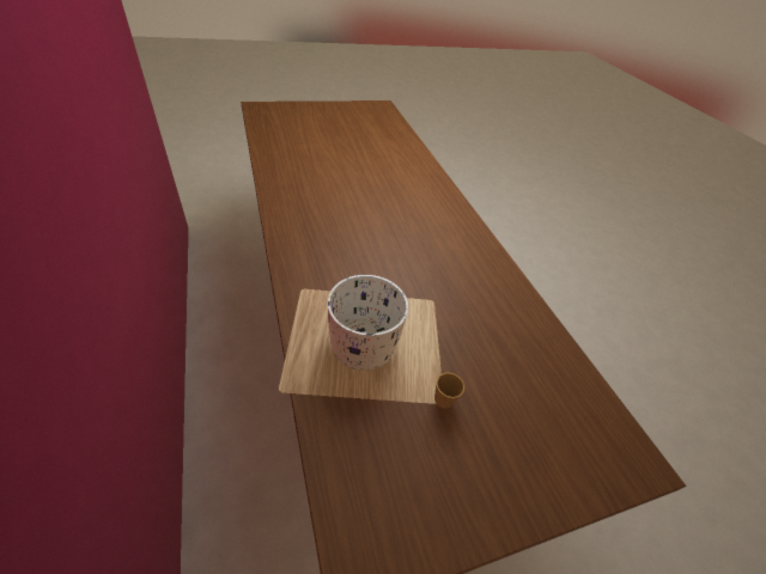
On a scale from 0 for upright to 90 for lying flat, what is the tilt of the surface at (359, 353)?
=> ~4°
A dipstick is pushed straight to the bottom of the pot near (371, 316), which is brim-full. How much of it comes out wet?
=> ~12.9 cm
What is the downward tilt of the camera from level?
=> ~45°
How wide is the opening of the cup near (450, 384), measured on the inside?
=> ~5.0 cm
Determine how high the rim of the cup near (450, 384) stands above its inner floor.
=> ~5.3 cm
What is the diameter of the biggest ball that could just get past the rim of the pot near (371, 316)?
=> ~15.1 cm
